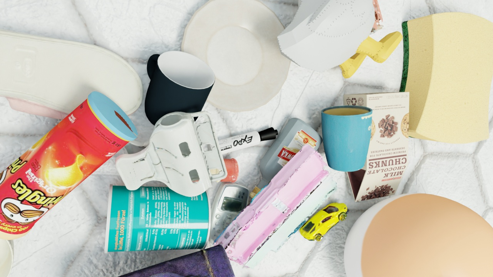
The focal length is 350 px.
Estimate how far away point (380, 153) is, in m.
0.648
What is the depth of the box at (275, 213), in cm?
62.4
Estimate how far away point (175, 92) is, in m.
0.488
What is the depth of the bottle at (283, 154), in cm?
63.4
